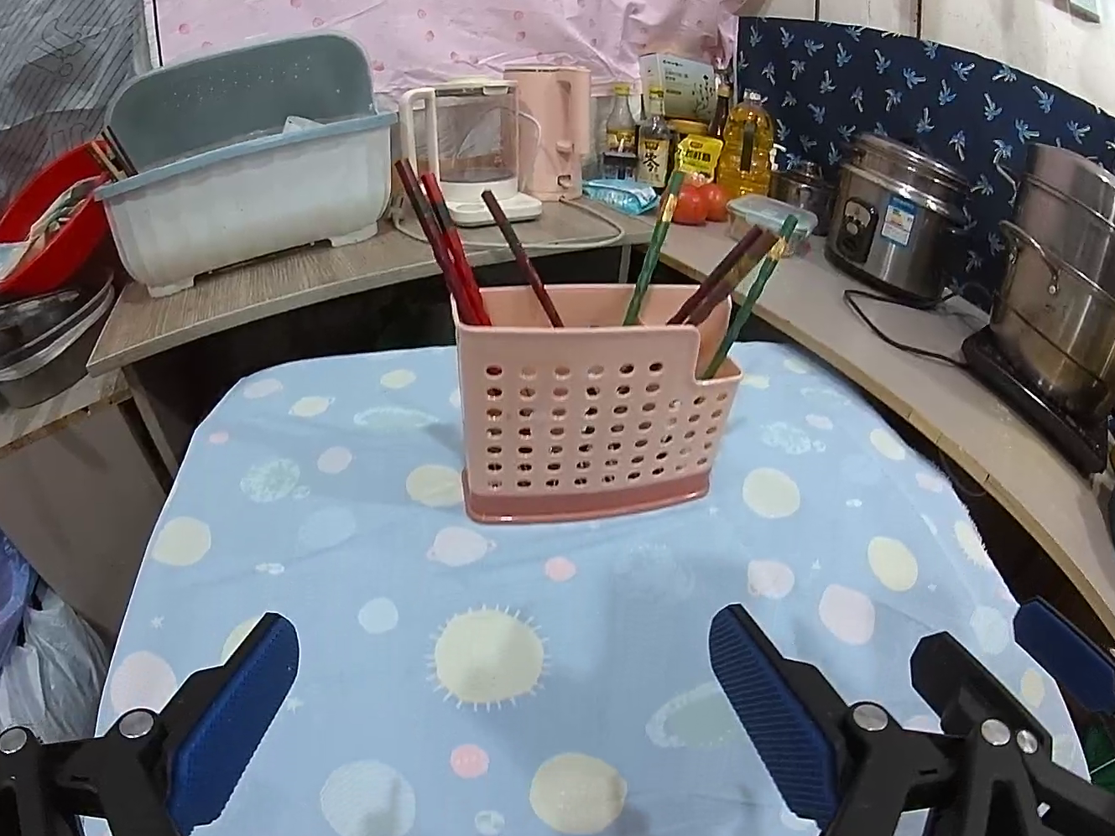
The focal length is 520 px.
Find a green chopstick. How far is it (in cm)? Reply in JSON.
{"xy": [677, 177], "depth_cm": 29.3}
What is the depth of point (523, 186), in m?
0.791
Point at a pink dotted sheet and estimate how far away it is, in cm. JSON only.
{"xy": [467, 22], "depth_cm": 68.6}
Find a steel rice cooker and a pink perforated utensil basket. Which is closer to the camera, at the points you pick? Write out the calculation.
Steel rice cooker: at (901, 199), depth ≈ 53.9 cm
Pink perforated utensil basket: at (589, 419), depth ≈ 30.8 cm
Compare the depths: 30.8 < 53.9
Closer: pink perforated utensil basket
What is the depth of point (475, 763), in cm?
23.2
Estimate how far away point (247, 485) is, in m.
0.383
